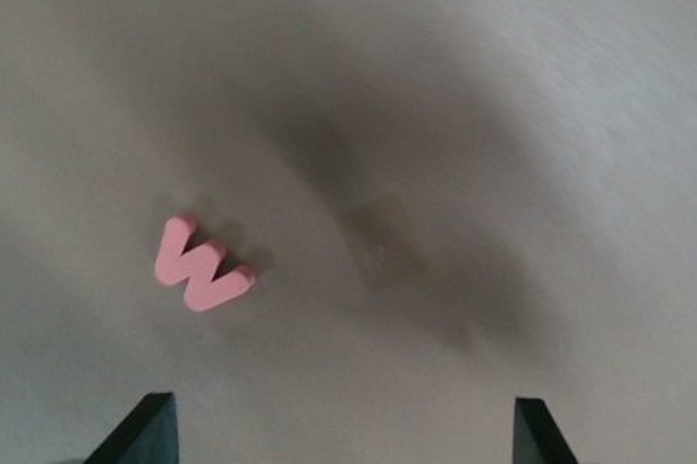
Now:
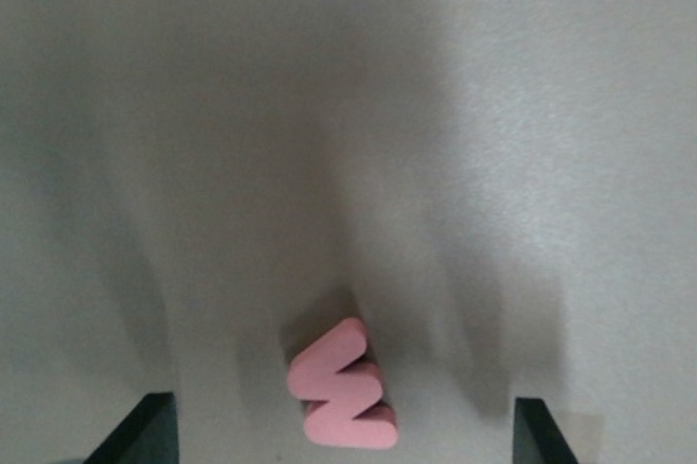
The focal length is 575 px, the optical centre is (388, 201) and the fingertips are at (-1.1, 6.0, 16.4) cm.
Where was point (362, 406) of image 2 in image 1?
[212, 271]
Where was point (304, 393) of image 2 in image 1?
[170, 279]
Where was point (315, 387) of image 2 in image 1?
[174, 270]
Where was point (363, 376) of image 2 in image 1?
[201, 249]
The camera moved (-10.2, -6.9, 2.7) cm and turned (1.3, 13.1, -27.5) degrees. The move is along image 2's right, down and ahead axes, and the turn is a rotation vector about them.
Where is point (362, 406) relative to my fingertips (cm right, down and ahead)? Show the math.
Same point in image 1: (212, 271)
Lens distortion: small
With the camera's turn undone = (212, 271) rotated by (-1.3, -13.1, 27.5) degrees = (41, 160)
Shift in x = 41 − 362 = -321 px
Pixels from centre = 41 − 388 = -347 px
Depth = (focal length × move right − pixels from centre × move ahead) / shift = (575 × (-10.2) − (-347) × 2.7) / (-321) = (-5865 − (-936.9)) / (-321) = -4928.1 / (-321) = 15.4 cm
Right of the camera = (x − centre x) × depth / focal length = (362 − 388) × 15.4 / 575 = -0.7 cm
Down from the camera = (y − centre y) × depth / focal length = (406 − 201) × 15.4 / 575 = 5.5 cm
From the fingertips = (right, down, depth) − fingertips = (-0.7, 5.5, 15.4) − (-1.1, 6.0, 16.4) = (0.4, -0.5, -1.0) cm
Between the fingers? yes
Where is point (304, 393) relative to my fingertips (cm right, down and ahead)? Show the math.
Same point in image 1: (170, 279)
Lens distortion: small
With the camera's turn undone = (170, 279) rotated by (-1.3, -13.1, 27.5) degrees = (-10, 145)
Shift in x = -10 − 304 = -314 px
Pixels from centre = -10 − 388 = -398 px
Depth = (focal length × move right − pixels from centre × move ahead) / shift = (575 × (-10.2) − (-398) × 2.7) / (-314) = (-5865 − (-1074.6)) / (-314) = -4790.4 / (-314) = 15.3 cm
Right of the camera = (x − centre x) × depth / focal length = (304 − 388) × 15.3 / 575 = -2.2 cm
Down from the camera = (y − centre y) × depth / focal length = (393 − 201) × 15.3 / 575 = 5.1 cm
From the fingertips = (right, down, depth) − fingertips = (-2.2, 5.1, 15.3) − (-1.1, 6.0, 16.4) = (-1.1, -0.9, -1.1) cm
Between the fingers? yes
